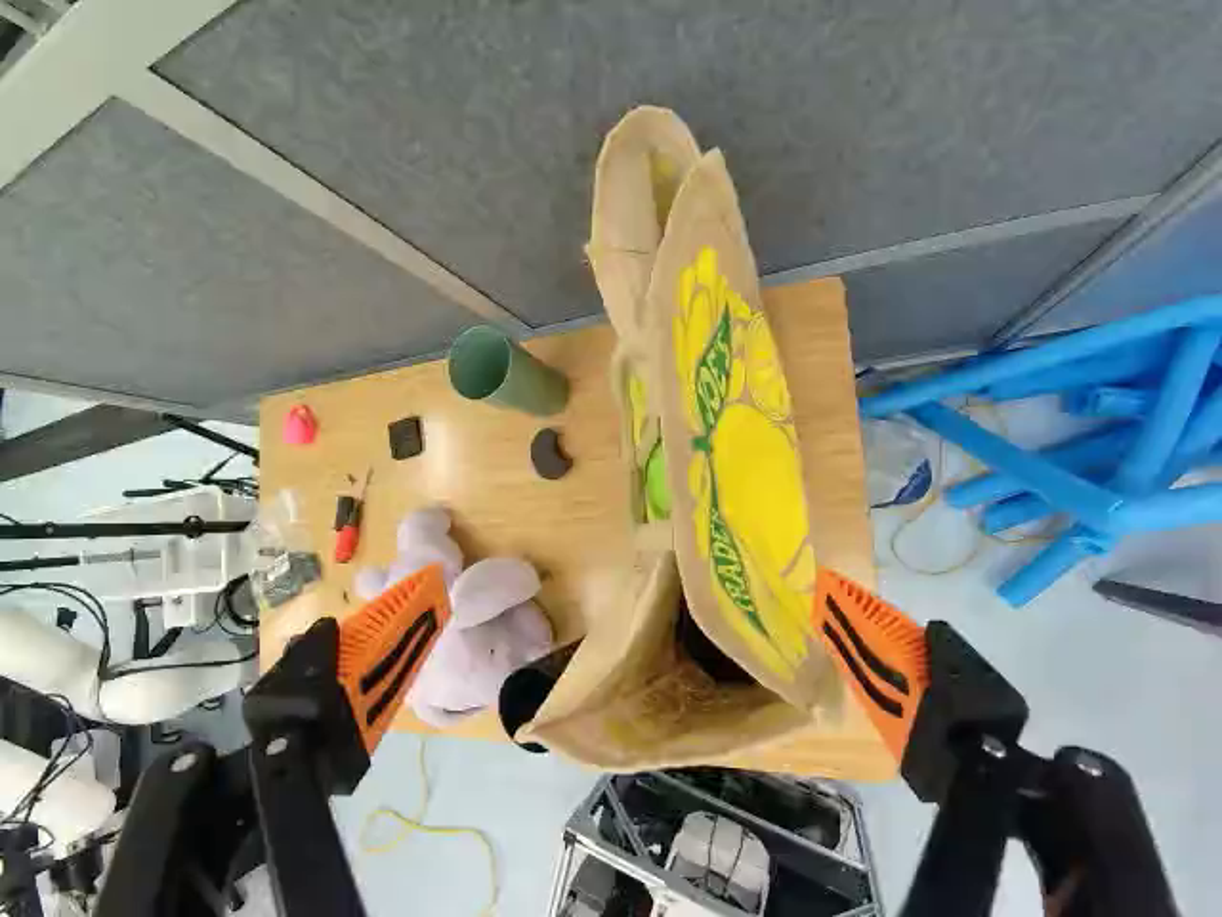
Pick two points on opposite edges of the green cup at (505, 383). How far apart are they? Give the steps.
True size ≈ 7.6 cm
Endpoints: (501, 406), (515, 343)
Size in pixels = sqrt((515 - 501)^2 + (406 - 343)^2) = 65 px
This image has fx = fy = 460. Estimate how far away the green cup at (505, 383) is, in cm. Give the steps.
Distance from the camera = focal length * true size / size in pixels = 460 * 7.6 / 65 = 53.8 cm
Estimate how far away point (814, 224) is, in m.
0.533
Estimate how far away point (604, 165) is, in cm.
35.7
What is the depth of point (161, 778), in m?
0.095
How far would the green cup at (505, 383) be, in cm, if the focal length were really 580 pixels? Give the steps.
Distance from the camera = focal length * true size / size in pixels = 580 * 7.6 / 65 = 67.8 cm
